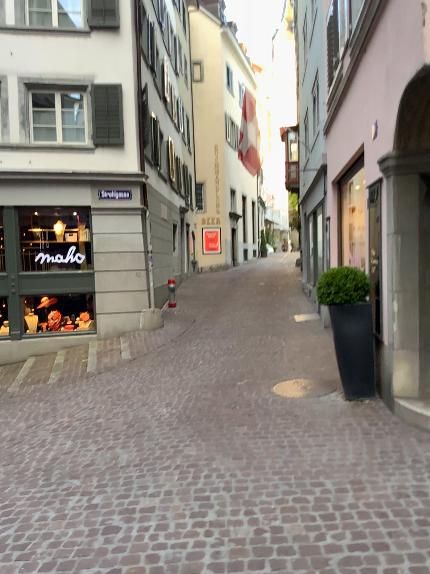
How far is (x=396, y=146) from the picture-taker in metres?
4.14

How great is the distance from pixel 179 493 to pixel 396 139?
3345 mm

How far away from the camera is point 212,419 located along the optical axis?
14.5 feet

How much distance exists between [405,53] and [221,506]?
14.5 feet

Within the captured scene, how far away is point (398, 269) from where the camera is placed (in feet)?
13.9

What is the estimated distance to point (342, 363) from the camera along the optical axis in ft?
15.6

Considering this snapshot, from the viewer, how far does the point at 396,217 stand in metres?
4.22

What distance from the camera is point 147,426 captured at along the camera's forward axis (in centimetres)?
442

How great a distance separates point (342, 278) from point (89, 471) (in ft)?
9.78

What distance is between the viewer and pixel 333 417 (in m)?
4.18

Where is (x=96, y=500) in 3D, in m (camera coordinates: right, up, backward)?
(-0.76, -1.41, -3.05)

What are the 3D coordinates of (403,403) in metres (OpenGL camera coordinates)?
(1.64, -1.06, -4.11)

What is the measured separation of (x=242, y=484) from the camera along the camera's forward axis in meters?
3.04

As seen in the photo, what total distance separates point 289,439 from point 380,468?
82 centimetres

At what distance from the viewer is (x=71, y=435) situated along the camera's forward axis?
4406mm

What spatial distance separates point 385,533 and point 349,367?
2.47 meters

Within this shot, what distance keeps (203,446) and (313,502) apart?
4.04ft

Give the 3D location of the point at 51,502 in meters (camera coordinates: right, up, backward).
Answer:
(-1.06, -1.44, -3.09)
